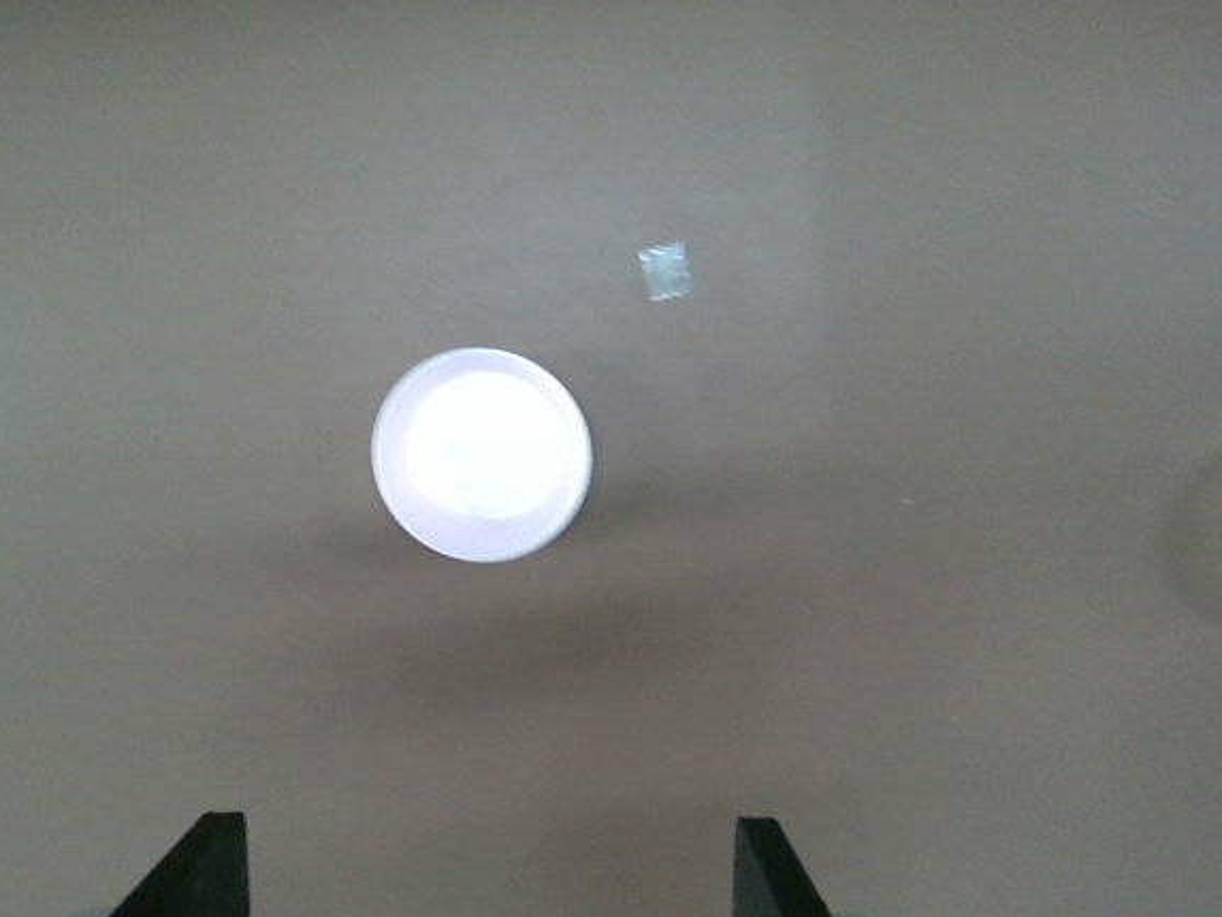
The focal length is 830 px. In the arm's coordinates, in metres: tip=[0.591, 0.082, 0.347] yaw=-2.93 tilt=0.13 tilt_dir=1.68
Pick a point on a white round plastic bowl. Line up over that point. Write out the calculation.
White round plastic bowl: at (480, 438)
Spot straight below the gripper: (535, 502)
Offset right in the image ≈ -0.031 m
Offset up in the image ≈ 0.039 m
Image right, in the arm's axes = (cos(yaw), sin(yaw)) = (cos(-2.93), sin(-2.93)) = (-0.978, -0.210)
Image up, in the arm's axes = (-sin(yaw), cos(yaw)) = (0.210, -0.978)
Move = offset right × image right + offset up × image up = -0.031 × (-0.978, -0.210) + 0.039 × (0.210, -0.978) = (0.039, -0.032) m
New position = tip + move = (0.591, 0.082) + (0.039, -0.032) = (0.630, 0.050) m
Length of the move = √(0.039² + (-0.032)²) = 0.050 m
Lined up already (within 0.02 m)? 0.050 ≥ 0.02, so no
